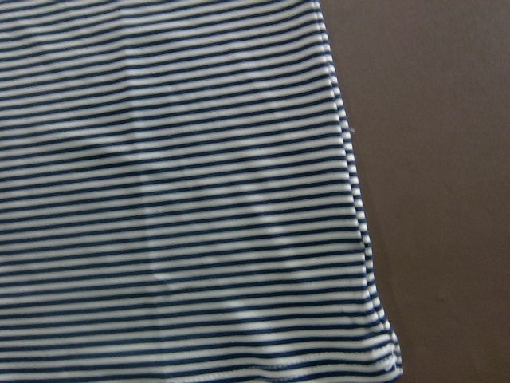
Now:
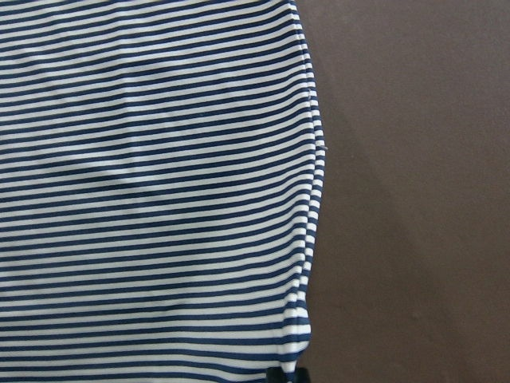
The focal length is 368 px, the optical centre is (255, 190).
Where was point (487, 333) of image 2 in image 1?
out of view
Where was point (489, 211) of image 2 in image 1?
out of view
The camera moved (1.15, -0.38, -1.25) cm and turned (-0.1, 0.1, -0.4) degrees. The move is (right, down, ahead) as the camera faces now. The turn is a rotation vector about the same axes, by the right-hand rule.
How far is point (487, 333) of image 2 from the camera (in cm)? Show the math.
In image 1: out of view, so can't triangulate
Estimated depth ≈ 20.1 cm
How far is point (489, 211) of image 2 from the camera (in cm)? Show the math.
In image 1: out of view, so can't triangulate
Estimated depth ≈ 20.5 cm
